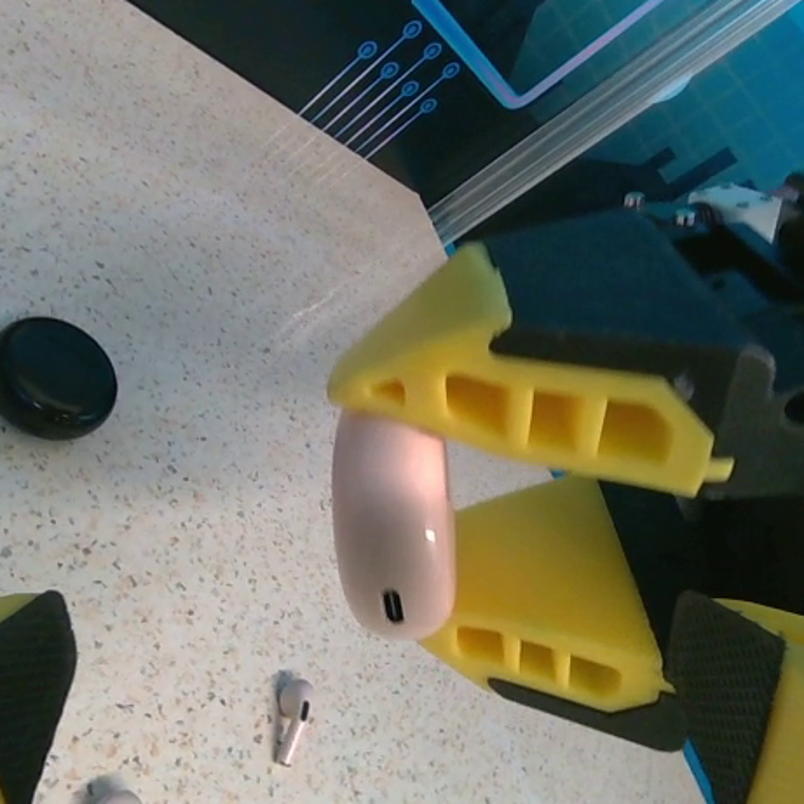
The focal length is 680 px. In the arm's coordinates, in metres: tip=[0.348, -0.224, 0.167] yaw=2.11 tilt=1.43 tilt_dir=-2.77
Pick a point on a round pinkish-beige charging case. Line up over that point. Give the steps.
Round pinkish-beige charging case: at (393, 529)
Going straight down, the gripper lands: left of the picture
Error right in the picture ≈ 0.007 m
Error up in the picture ≈ 0.023 m
Picture right, in the arm's axes = (cos(yaw), sin(yaw)) = (cos(2.11), sin(2.11)) = (-0.513, 0.858)
Picture up, in the arm's axes = (-sin(yaw), cos(yaw)) = (-0.858, -0.513)
Move = error right * picture right + error up * picture up = 0.007 * (-0.513, 0.858) + 0.023 * (-0.858, -0.513) = (-0.023, -0.006) m
Target = tip + move = (0.348, -0.224) + (-0.023, -0.006) = (0.325, -0.230) m
Distance to move = sqrt((-0.023)^2 + (-0.006)^2) = 0.024 m
Lined up before the move (within 0.02 m)? 0.024 >= 0.02, so no
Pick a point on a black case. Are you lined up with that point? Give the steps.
Black case: at (51, 377)
Going straight down, the gripper lands: left of the picture
Error right in the picture ≈ -0.025 m (measured in the arm's xy plane; from this camera angle, the point appears right of the landing spot)
Error up in the picture ≈ 0.137 m
Picture right, in the arm's axes = (cos(yaw), sin(yaw)) = (cos(2.11), sin(2.11)) = (-0.513, 0.858)
Picture up, in the arm's axes = (-sin(yaw), cos(yaw)) = (-0.858, -0.513)
Move = error right * picture right + error up * picture up = -0.025 * (-0.513, 0.858) + 0.137 * (-0.858, -0.513) = (-0.105, -0.092) m
Target = tip + move = (0.348, -0.224) + (-0.105, -0.092) = (0.243, -0.316) m
Distance to move = sqrt((-0.105)^2 + (-0.092)^2) = 0.140 m
Lined up (within 0.02 m)? 0.140 >= 0.02, so no
